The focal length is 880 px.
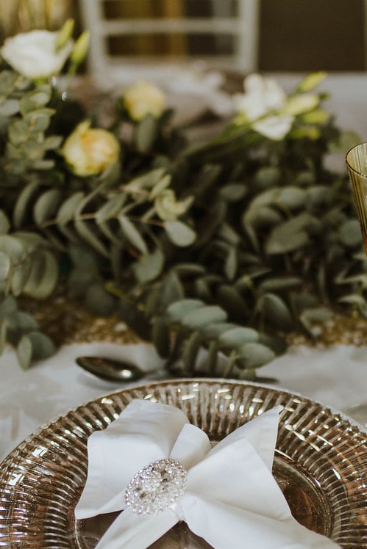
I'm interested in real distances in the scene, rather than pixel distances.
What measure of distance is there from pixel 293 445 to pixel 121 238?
342 mm

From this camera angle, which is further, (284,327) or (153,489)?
(284,327)

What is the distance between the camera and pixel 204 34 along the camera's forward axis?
468cm

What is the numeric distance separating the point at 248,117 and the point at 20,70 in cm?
25

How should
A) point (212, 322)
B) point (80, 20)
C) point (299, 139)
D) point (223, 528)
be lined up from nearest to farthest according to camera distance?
point (223, 528) → point (212, 322) → point (299, 139) → point (80, 20)

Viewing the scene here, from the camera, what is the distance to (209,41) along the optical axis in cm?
459

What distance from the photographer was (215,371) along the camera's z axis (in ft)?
2.66

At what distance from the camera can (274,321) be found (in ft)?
2.92

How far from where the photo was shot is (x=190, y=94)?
1378 millimetres

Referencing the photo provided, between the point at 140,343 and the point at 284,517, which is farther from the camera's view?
the point at 140,343

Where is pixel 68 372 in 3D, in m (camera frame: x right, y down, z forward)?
(-0.11, 0.10, 0.86)

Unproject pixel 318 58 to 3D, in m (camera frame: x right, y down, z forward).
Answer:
(0.61, -0.98, 4.11)

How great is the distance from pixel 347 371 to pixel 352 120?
664mm

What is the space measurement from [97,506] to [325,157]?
29.6 inches

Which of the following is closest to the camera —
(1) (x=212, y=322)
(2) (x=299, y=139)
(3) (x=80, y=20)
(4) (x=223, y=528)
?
(4) (x=223, y=528)

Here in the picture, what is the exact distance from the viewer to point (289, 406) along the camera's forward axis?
0.71 meters

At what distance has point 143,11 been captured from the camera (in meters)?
3.10

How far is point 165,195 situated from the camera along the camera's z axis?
894 millimetres

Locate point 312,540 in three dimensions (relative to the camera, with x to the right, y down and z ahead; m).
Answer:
(0.08, 0.17, 0.56)

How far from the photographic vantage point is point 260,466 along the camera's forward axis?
2.02ft

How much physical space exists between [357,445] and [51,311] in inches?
16.9

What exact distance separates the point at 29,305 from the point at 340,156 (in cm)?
48

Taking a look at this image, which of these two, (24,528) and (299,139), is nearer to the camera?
(24,528)
